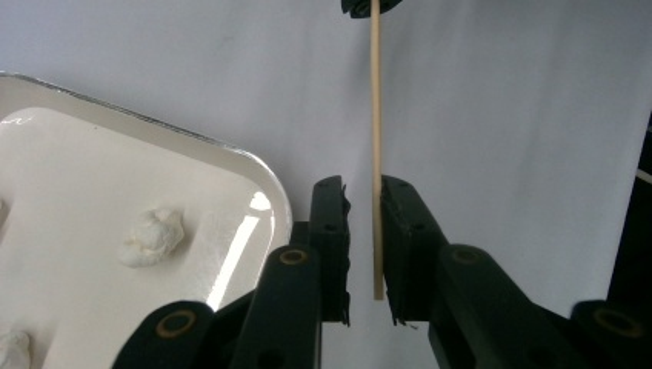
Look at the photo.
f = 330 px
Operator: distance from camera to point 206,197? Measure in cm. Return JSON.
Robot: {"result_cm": 14.2}
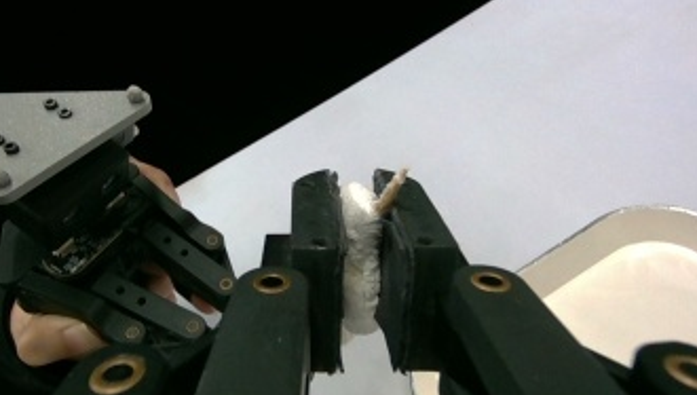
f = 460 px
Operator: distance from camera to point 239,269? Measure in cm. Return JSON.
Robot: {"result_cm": 34.0}
